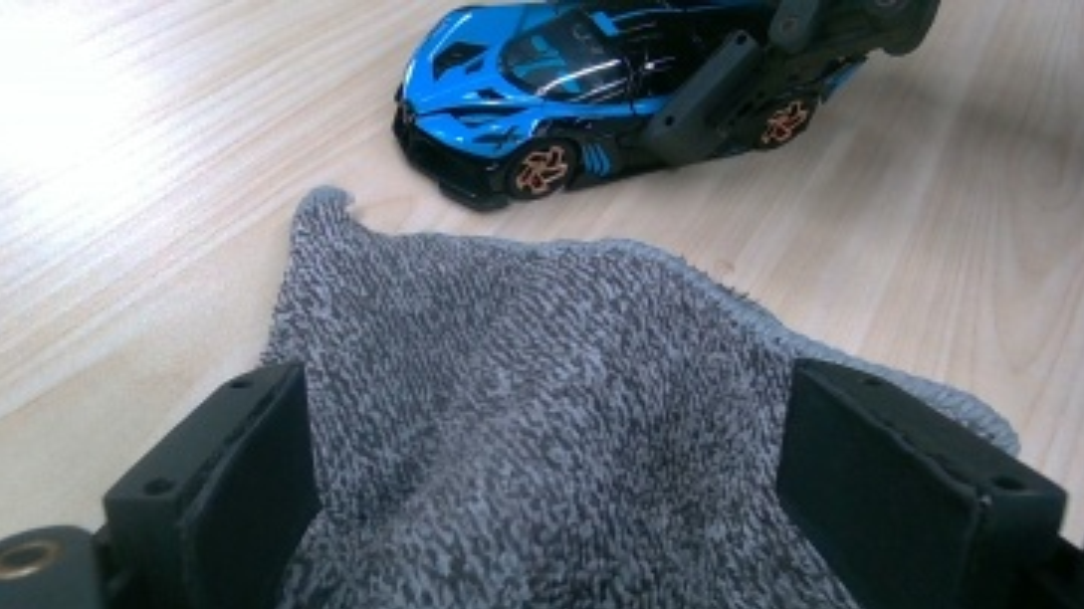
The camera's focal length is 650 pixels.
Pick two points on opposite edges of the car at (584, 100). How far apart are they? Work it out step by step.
True size ≈ 14.4 cm
Edge pixels: (394, 111), (839, 87)
Size in the image = √((839 - 394)² + (111 - 87)²) = 446 px
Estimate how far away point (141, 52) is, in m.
0.221
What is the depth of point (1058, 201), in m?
0.227
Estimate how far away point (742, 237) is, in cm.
19.9
